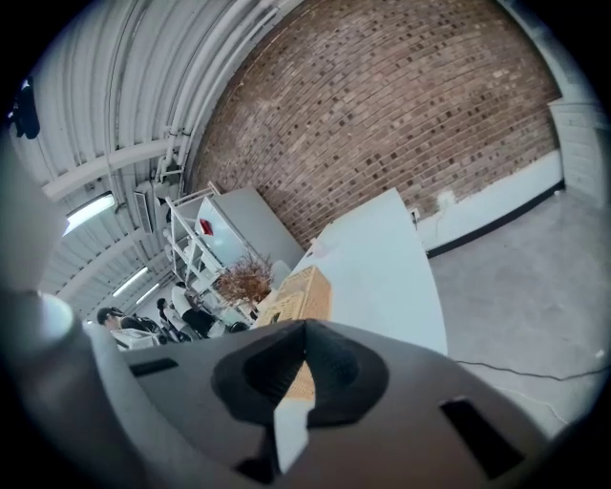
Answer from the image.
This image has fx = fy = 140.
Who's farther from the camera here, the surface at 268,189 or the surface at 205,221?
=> The surface at 268,189 sits farther back.
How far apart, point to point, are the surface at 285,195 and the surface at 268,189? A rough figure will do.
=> ~0.2 meters
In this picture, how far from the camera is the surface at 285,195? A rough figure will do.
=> Around 1.4 meters.
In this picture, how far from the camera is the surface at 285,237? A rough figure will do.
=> Estimated at 1.4 meters.
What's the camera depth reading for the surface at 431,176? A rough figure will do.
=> Looks like 0.8 meters.
